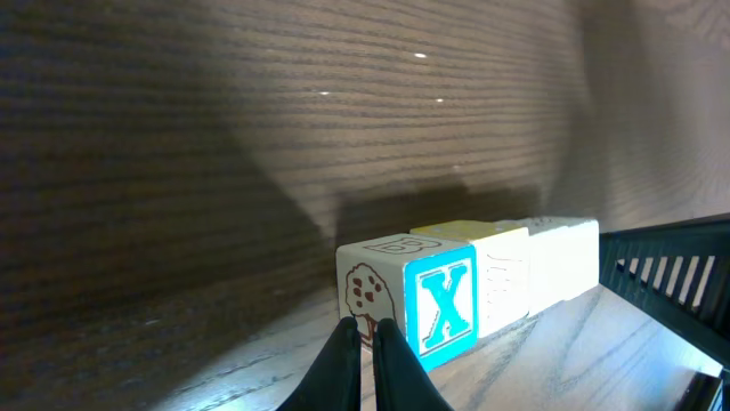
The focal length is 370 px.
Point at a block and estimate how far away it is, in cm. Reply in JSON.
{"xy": [406, 273], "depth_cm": 9.1}
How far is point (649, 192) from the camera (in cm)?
30.2
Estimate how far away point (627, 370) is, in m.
0.289
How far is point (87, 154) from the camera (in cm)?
7.5
